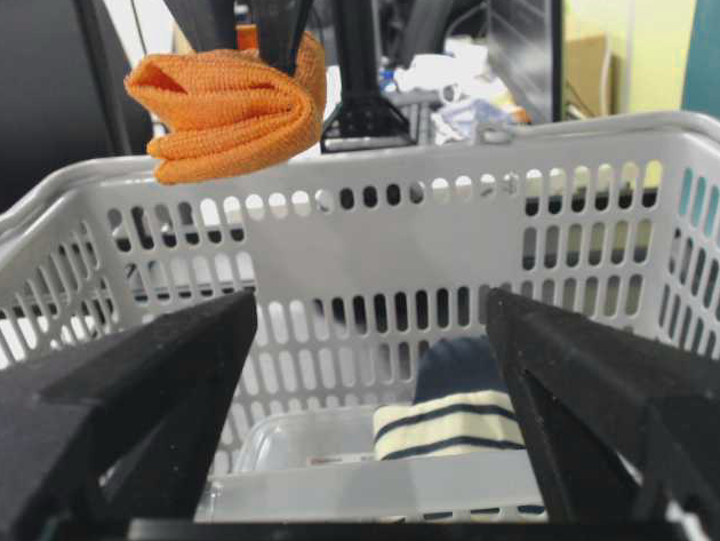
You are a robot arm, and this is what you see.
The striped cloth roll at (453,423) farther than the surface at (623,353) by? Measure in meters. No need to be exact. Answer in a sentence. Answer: My estimate is 0.28 m.
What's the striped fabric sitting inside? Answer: The grey plastic basket
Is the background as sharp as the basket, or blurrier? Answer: The background is blurrier than the basket.
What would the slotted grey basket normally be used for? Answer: It's normally used for holding or carrying loose items such as laundry.
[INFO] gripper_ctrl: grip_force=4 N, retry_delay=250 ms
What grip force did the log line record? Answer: 4 N
